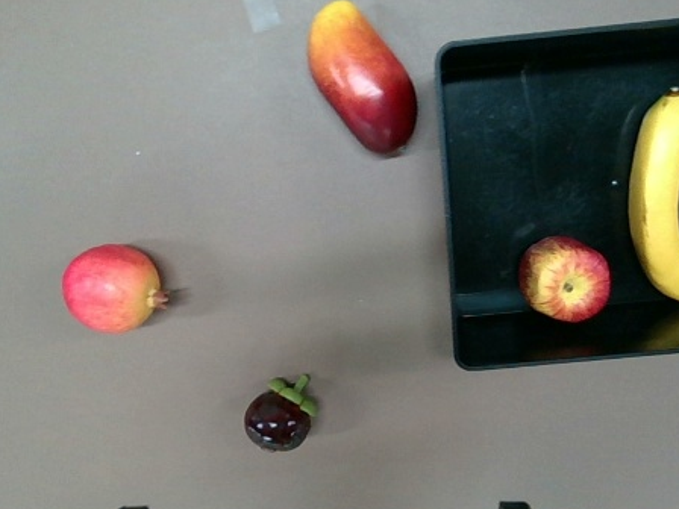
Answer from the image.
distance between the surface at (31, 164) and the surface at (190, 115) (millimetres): 153
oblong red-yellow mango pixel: (362, 76)
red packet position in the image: not in this picture
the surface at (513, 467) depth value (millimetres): 576
